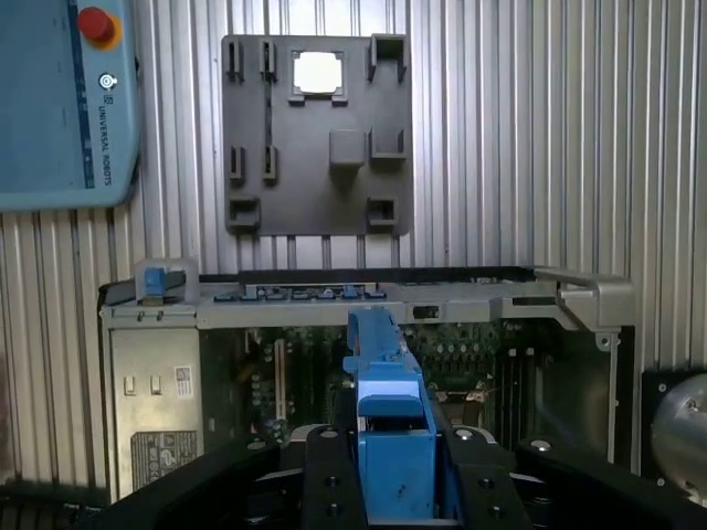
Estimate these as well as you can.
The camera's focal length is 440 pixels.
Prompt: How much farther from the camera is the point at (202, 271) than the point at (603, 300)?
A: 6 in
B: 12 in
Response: A

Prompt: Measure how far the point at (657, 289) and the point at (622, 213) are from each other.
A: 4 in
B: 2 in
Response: A

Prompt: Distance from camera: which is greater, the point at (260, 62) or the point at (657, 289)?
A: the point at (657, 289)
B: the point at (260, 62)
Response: A

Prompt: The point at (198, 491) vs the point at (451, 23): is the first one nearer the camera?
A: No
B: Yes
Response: B

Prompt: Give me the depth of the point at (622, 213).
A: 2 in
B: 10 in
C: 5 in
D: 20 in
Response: D

